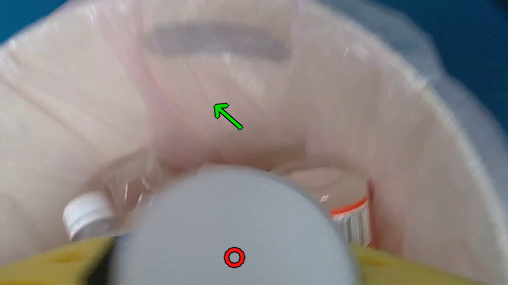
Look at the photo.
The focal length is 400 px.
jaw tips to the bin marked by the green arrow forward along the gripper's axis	18.2 centimeters
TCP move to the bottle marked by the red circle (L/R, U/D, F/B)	0.2 centimeters right; 2.3 centimeters up; 2.2 centimeters back
